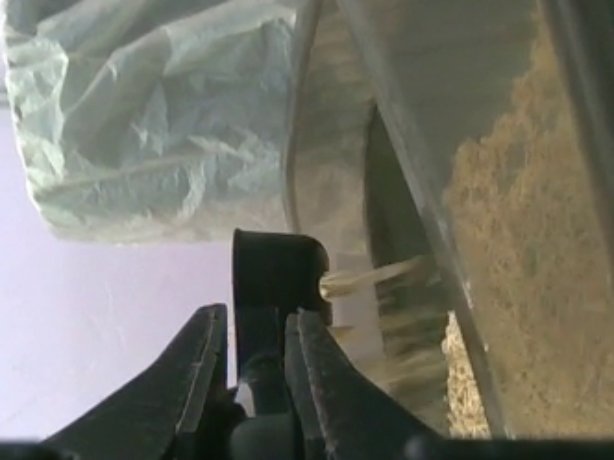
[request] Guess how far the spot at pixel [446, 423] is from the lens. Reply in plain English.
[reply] From where the picture was taken, the spot at pixel [446, 423] is about 15.3 inches away.
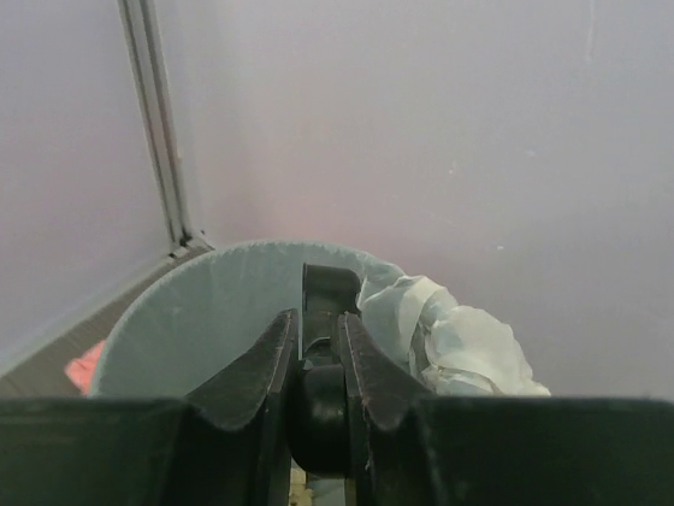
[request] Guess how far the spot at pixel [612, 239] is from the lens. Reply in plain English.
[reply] From where the picture was taken, the spot at pixel [612, 239] is about 15.3 inches away.
